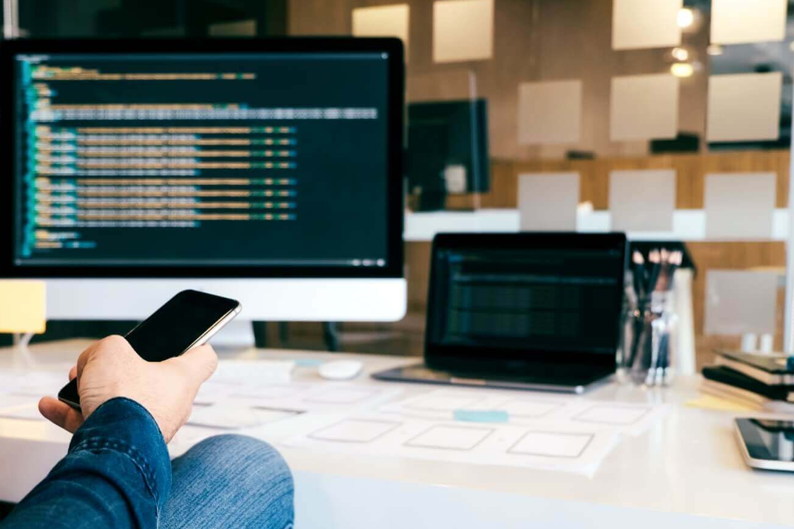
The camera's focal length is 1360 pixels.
Q1. How much more depth does the desktop computer monitor at (205, 175) have than the shirt cuff at (128, 440)?
(A) 0.91 metres
(B) 0.46 metres
(C) 0.23 metres
A1. (A)

Q2. Distance between the wireframe sketch paper at (465, 441) and the desktop computer monitor at (205, 175) please
(A) 0.71 metres
(B) 0.46 metres
A2. (A)

Q3. Which one is farther, camera-wise: the wireframe sketch paper at (465, 441) or the laptop at (522, 311)?
(A) the laptop
(B) the wireframe sketch paper
A3. (A)

Q4. What is the distance between the camera and the point at (108, 4)?
(A) 16.36 metres
(B) 9.12 metres
(C) 5.08 metres
(D) 2.83 metres
A4. (D)

Q5. Could you estimate how far the point at (184, 219) is from the camera?
(A) 2.06 metres
(B) 15.82 metres
(C) 8.02 metres
(D) 4.07 metres
A5. (A)

Q6. Depth reading at the point at (595, 188)?
(A) 20.51 metres
(B) 2.40 metres
(C) 4.90 metres
(D) 10.03 metres
A6. (B)

